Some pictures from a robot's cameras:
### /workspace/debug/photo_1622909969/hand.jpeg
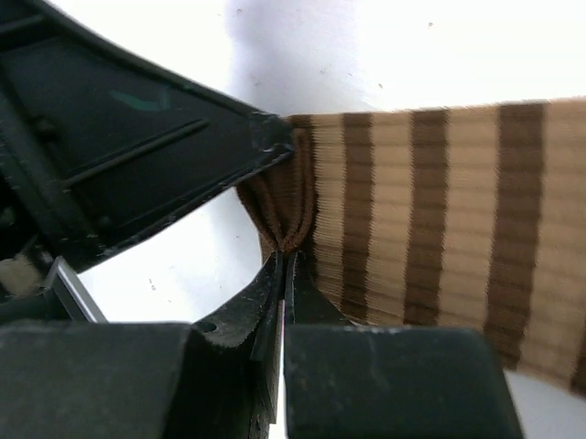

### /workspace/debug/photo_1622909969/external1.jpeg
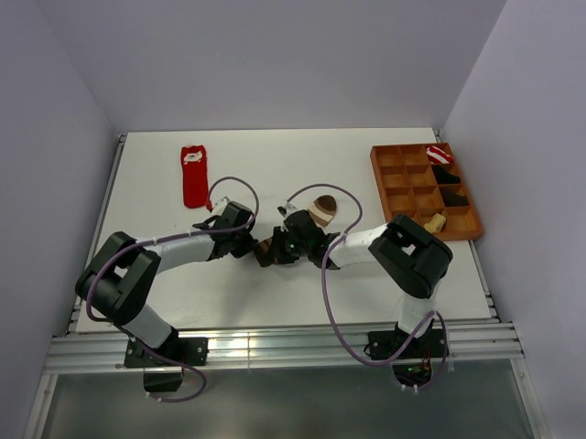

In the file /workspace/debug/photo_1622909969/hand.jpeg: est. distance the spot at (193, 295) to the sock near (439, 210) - 6.3 inches
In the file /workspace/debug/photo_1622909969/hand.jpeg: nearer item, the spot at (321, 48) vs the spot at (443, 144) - the spot at (443, 144)
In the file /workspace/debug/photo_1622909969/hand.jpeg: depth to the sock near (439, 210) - 4.3 inches
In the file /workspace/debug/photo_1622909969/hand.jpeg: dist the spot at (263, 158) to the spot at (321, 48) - 1.8 inches
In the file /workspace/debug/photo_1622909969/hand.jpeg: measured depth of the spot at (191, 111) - 4.6 inches
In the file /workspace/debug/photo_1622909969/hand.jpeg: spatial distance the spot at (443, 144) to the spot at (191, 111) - 3.2 inches
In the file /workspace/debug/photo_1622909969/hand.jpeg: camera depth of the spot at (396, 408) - 1.2 inches
